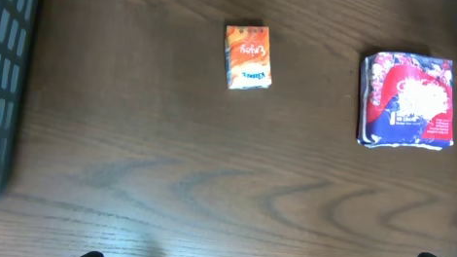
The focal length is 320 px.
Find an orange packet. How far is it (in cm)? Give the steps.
Pixel: (248, 58)
Opposite edges: (246, 26), (249, 88)
Apparent size = sqrt((249 - 246)**2 + (88 - 26)**2) = 62 px
True size ~ 7.6 cm
Depth = focal length * true size / apparent size = 320 * 7.6 / 62 = 39.2 cm
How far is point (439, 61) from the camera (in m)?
0.436
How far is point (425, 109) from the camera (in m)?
0.428
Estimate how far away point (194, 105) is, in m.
0.407
